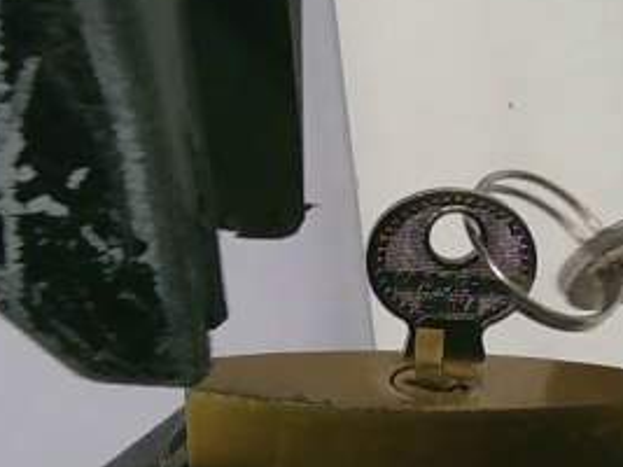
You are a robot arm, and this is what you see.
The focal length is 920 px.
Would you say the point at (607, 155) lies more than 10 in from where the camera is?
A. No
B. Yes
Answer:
B.
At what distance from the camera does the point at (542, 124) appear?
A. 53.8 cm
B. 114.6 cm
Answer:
A.
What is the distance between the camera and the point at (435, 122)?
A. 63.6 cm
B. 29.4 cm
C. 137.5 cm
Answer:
A.
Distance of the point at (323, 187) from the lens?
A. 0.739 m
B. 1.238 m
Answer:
A.
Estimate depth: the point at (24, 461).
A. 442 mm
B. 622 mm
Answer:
B.
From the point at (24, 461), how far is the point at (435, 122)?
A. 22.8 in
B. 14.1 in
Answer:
B.
